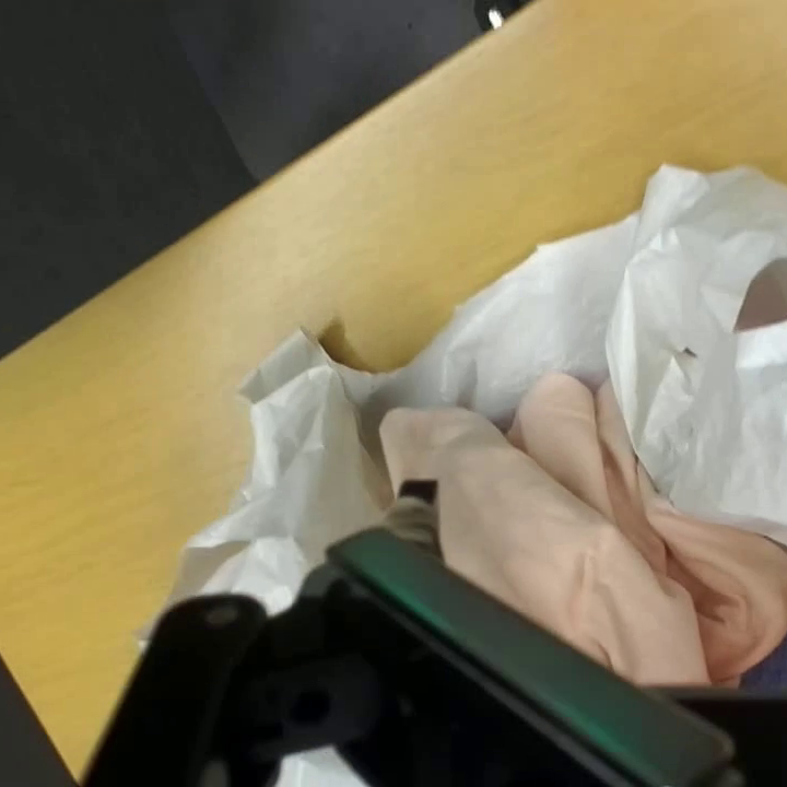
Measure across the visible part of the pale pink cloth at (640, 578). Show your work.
True span ~ 17.2 cm
Endpoints: (456, 408), (742, 673)
Span in the image = sqrt((742 - 456)**2 + (673 - 408)**2) = 390 px
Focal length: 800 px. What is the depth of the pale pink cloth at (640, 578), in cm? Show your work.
Distance = focal length * true span / span in the image = 800 * 17.2 / 390 = 35.3 cm
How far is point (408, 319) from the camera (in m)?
0.403
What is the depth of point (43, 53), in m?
1.551
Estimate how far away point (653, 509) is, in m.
0.342
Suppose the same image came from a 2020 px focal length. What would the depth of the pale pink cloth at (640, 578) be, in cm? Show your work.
Distance = focal length * true span / span in the image = 2020 * 17.2 / 390 = 89.1 cm
